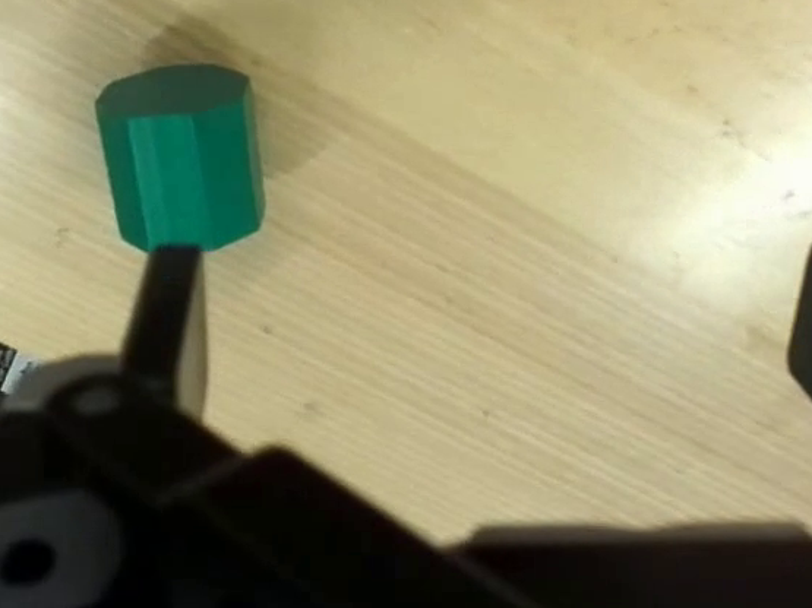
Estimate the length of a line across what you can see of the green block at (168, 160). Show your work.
True size ≈ 3.7 cm
Edges: (107, 167), (257, 150)
Size in the image = √((257 − 107)² + (167 − 150)²) = 151 px
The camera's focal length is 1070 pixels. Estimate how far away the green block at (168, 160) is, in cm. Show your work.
Distance = focal length × true size / size in the image = 1070 × 3.7 / 151 = 26.2 cm
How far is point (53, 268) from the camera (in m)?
0.317
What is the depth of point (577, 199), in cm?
29.7
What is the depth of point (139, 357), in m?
0.124
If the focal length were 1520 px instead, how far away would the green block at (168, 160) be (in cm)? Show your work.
Distance = focal length × true size / size in the image = 1520 × 3.7 / 151 = 37.2 cm
